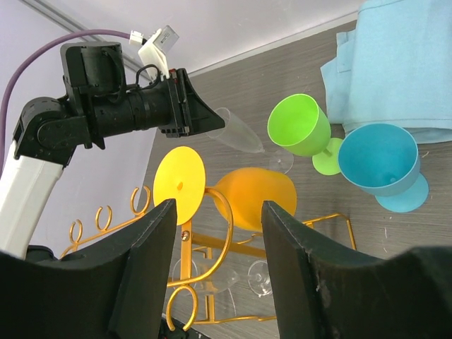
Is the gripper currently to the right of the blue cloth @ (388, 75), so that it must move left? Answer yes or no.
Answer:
No.
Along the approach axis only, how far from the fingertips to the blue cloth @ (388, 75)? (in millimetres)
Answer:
326 mm.
